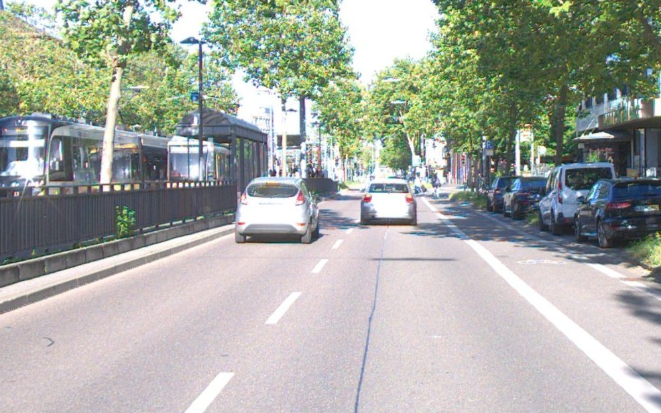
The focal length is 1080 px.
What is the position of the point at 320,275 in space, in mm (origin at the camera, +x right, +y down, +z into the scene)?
(-138, 981, 16388)

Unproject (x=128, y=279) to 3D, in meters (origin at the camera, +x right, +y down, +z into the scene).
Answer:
(-2.86, 0.99, 15.74)

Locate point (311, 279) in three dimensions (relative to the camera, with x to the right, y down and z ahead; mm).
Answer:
(-272, 1002, 15791)

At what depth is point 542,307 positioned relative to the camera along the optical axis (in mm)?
12433

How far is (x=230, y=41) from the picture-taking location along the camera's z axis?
58672 millimetres

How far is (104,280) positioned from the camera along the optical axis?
1561 cm

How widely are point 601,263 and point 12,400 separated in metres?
12.7

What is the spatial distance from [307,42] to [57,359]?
46384mm

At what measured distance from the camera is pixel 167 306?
41.4ft

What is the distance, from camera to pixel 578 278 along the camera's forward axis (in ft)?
52.1

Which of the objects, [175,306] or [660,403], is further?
[175,306]

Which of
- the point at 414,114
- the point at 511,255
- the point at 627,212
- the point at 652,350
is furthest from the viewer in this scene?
the point at 414,114

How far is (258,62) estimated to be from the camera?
177 ft

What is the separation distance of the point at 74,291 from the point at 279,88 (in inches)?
1649

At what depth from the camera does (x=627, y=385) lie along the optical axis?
25.4 feet

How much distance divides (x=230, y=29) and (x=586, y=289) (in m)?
44.4

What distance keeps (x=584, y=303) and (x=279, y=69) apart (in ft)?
142

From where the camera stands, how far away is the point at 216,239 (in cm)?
2436

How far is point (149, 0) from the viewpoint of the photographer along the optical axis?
25012mm

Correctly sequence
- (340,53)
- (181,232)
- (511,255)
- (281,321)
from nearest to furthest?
(281,321), (511,255), (181,232), (340,53)

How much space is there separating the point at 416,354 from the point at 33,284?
6373 millimetres

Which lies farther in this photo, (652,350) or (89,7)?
(89,7)

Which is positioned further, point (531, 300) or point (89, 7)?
point (89, 7)
